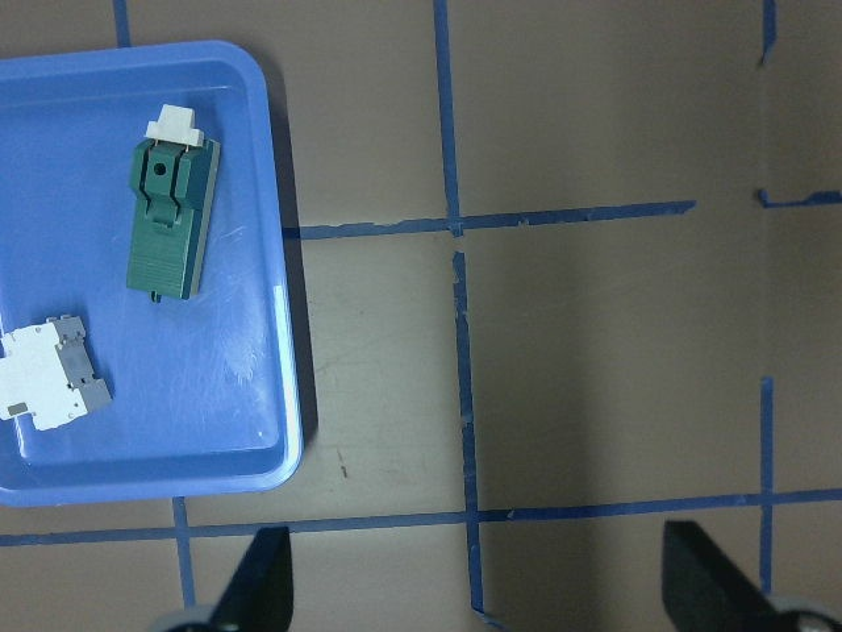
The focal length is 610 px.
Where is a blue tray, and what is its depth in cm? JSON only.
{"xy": [200, 420], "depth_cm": 49.0}
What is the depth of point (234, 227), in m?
0.471
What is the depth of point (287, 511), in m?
0.501
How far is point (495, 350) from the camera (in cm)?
48.5
